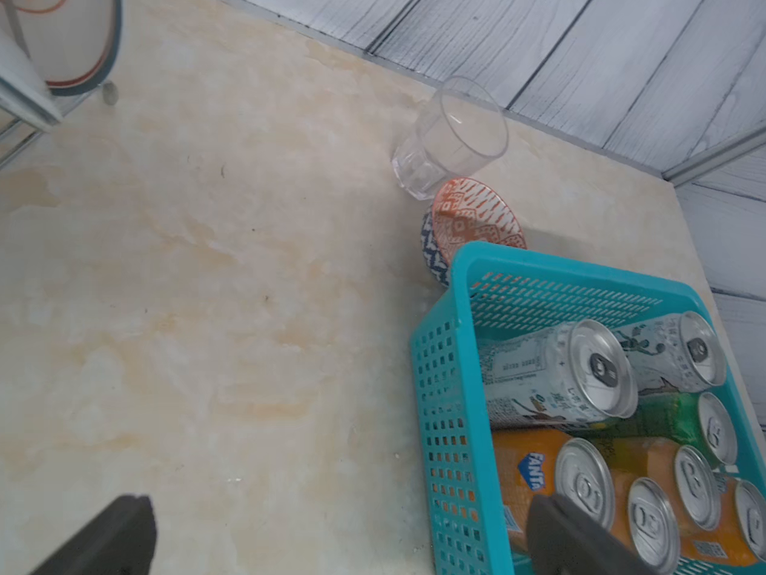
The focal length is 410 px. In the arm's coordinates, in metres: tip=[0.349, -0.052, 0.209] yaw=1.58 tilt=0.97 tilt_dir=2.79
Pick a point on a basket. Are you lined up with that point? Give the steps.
Basket: pixel (515, 290)
Going straight down, the gripper lands at: (187, 478)
Offset right in the picture ≈ 0.235 m
Offset up in the picture ≈ 0.131 m
Picture right, in the arm's axes = (cos(yaw), sin(yaw)) = (cos(1.58), sin(1.58)) = (-0.009, 1.000)
Picture up, in the arm's axes = (-sin(yaw), cos(yaw)) = (-1.000, -0.009)
Move = offset right · picture right + offset up · picture up = 0.235 · (-0.009, 1.000) + 0.131 · (-1.000, -0.009) = (-0.133, 0.234) m
Target = tip + move = (0.349, -0.052) + (-0.133, 0.234) = (0.216, 0.182) m
Distance to move = √((-0.133)² + 0.234²) = 0.269 m
Lined up (within 0.02 m)? 0.269 ≥ 0.02, so no
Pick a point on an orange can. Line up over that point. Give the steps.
Orange can: pixel (740, 543)
Going straight down, the gripper lands at: (187, 478)
Offset right in the picture ≈ 0.388 m
Offset up in the picture ≈ -0.047 m
Picture right, in the arm's axes = (cos(yaw), sin(yaw)) = (cos(1.58), sin(1.58)) = (-0.009, 1.000)
Picture up, in the arm's axes = (-sin(yaw), cos(yaw)) = (-1.000, -0.009)
Move = offset right · picture right + offset up · picture up = 0.388 · (-0.009, 1.000) + (-0.047) · (-1.000, -0.009) = (0.044, 0.388) m
Target = tip + move = (0.349, -0.052) + (0.044, 0.388) = (0.393, 0.336) m
Distance to move = √(0.044² + 0.388²) = 0.390 m
Lined up before moving (within 0.02 m)? 0.390 ≥ 0.02, so no
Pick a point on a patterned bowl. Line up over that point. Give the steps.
Patterned bowl: pixel (470, 214)
Going straight down, the gripper lands at: (187, 478)
Offset right in the picture ≈ 0.243 m
Offset up in the picture ≈ 0.223 m
Picture right, in the arm's axes = (cos(yaw), sin(yaw)) = (cos(1.58), sin(1.58)) = (-0.009, 1.000)
Picture up, in the arm's axes = (-sin(yaw), cos(yaw)) = (-1.000, -0.009)
Move = offset right · picture right + offset up · picture up = 0.243 · (-0.009, 1.000) + 0.223 · (-1.000, -0.009) = (-0.225, 0.241) m
Target = tip + move = (0.349, -0.052) + (-0.225, 0.241) = (0.124, 0.189) m
Distance to move = √((-0.225)² + 0.241²) = 0.330 m
Lined up before moving (within 0.02 m)? 0.330 ≥ 0.02, so no
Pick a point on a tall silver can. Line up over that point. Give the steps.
Tall silver can: pixel (559, 378)
Going straight down, the gripper lands at: (187, 478)
Offset right in the picture ≈ 0.182 m
Offset up in the picture ≈ 0.049 m
Picture right, in the arm's axes = (cos(yaw), sin(yaw)) = (cos(1.58), sin(1.58)) = (-0.009, 1.000)
Picture up, in the arm's axes = (-sin(yaw), cos(yaw)) = (-1.000, -0.009)
Move = offset right · picture right + offset up · picture up = 0.182 · (-0.009, 1.000) + 0.049 · (-1.000, -0.009) = (-0.051, 0.182) m
Target = tip + move = (0.349, -0.052) + (-0.051, 0.182) = (0.298, 0.130) m
Distance to move = √((-0.051)² + 0.182²) = 0.189 m
Lined up before moving (within 0.02 m)? 0.189 ≥ 0.02, so no
